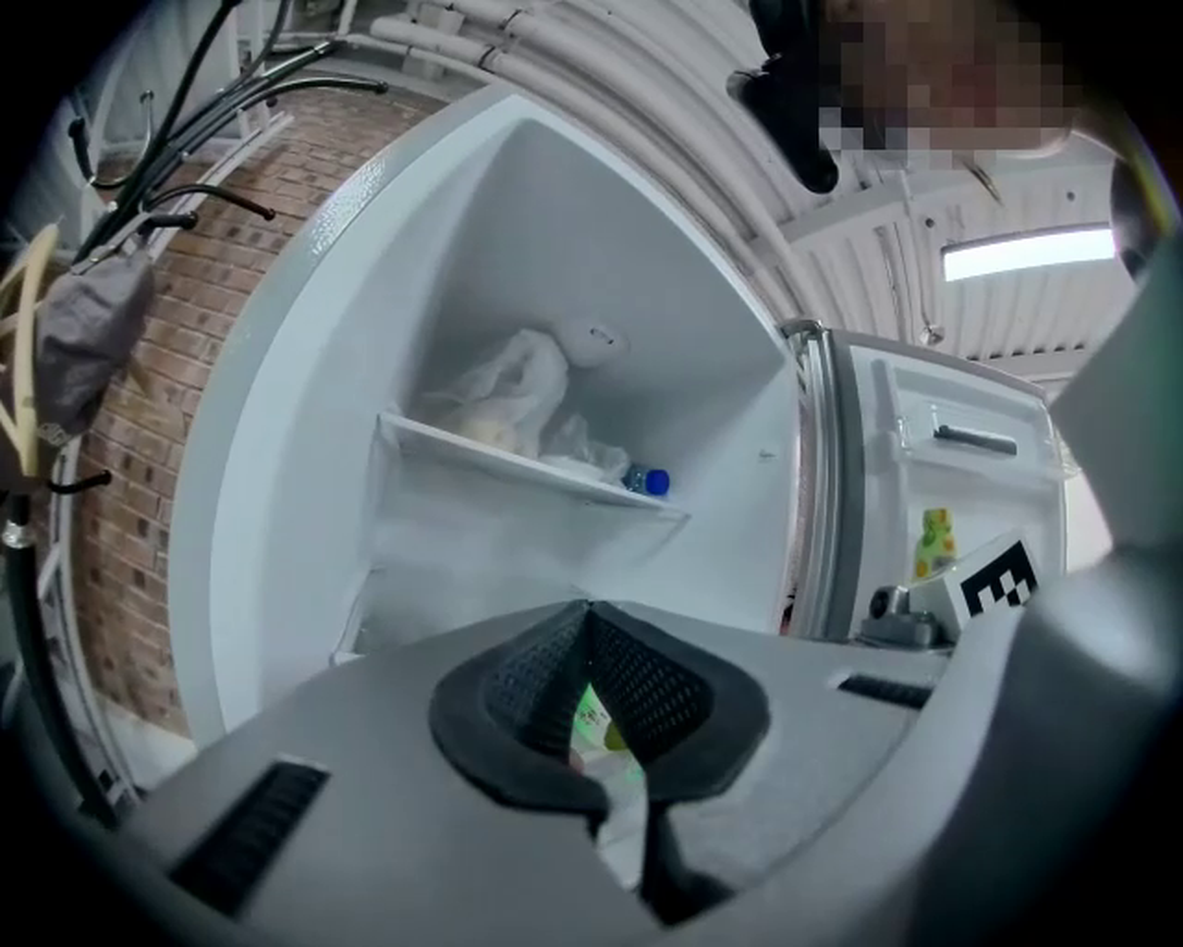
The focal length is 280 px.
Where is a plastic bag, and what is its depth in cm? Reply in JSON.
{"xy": [573, 448], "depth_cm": 37.3}
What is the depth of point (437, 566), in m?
0.449
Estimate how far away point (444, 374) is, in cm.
39.7
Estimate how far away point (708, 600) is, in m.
0.348
